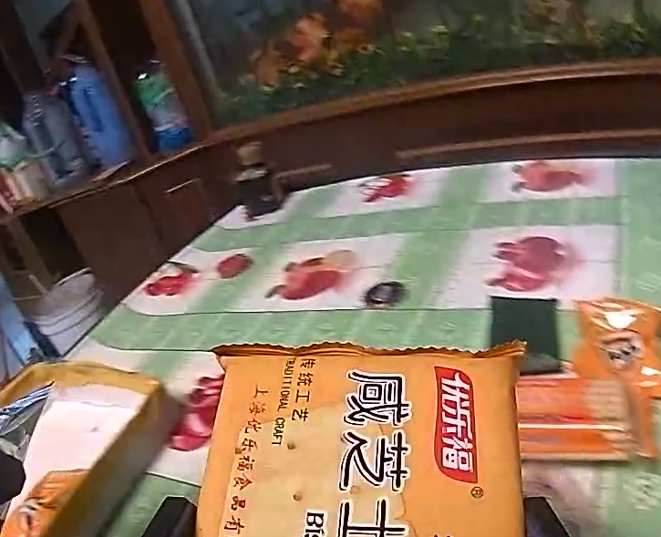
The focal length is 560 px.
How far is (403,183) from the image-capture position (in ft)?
2.241

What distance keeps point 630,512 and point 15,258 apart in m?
2.518

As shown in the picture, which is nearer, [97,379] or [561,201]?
[97,379]

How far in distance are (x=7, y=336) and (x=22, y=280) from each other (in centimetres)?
32.5

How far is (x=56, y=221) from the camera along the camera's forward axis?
2124 mm

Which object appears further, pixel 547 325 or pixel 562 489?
pixel 547 325

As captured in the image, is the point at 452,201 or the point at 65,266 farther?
the point at 65,266

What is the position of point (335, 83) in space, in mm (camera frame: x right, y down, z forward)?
(9, -482, 1403)

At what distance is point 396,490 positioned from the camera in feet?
0.328

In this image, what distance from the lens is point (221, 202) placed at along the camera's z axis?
1.689 metres

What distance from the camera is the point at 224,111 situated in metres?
1.593

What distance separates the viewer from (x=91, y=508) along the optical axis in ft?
1.031

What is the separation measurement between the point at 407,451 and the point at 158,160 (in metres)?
1.650

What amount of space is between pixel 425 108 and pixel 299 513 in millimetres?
1296

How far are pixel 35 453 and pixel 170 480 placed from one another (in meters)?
0.167

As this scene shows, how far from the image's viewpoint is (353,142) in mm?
1424

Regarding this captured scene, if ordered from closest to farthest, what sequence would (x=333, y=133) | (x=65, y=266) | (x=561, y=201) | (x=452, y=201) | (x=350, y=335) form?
(x=350, y=335), (x=561, y=201), (x=452, y=201), (x=333, y=133), (x=65, y=266)

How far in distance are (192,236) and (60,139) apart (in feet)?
1.915

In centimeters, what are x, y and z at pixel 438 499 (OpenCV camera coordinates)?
(2.0, 4.3, 9.8)

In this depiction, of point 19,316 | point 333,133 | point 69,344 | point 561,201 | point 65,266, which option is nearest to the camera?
point 561,201

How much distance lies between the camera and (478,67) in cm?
125.4

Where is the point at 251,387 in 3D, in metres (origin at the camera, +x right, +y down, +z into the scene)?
(-0.017, 0.026, 0.120)

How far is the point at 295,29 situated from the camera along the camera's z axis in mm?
1382
